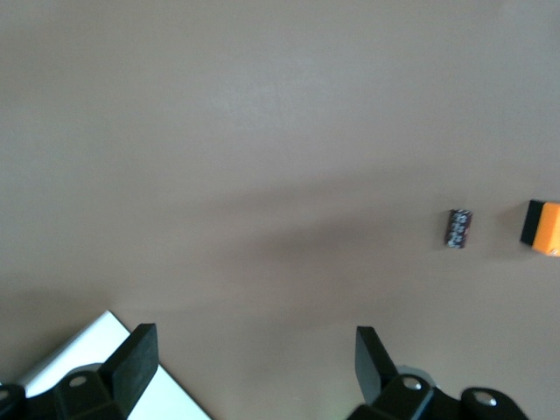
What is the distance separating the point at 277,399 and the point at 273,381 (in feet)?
0.140

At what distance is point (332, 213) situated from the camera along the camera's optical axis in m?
0.571

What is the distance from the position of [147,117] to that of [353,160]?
339 millimetres

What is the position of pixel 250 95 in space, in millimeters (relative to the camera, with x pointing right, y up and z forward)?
(-50, 181, 531)

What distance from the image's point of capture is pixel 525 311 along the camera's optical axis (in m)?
0.609

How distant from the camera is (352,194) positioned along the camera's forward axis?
56.4 cm

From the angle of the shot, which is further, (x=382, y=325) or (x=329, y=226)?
(x=382, y=325)

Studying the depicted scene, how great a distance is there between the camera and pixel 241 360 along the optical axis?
63.4cm

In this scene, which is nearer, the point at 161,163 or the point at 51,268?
the point at 161,163

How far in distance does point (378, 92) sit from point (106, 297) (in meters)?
0.585

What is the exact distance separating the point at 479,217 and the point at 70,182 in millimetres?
693

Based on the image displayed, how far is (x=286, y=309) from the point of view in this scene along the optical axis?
61.1 cm

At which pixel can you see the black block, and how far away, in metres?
[459, 227], 0.551 metres

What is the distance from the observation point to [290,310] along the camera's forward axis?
0.611 meters

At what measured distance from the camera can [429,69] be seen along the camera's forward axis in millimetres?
520

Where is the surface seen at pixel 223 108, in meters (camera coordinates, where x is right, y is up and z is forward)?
(-0.093, 0.162, 0.535)

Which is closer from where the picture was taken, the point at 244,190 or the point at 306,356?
the point at 244,190

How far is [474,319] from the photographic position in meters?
0.613
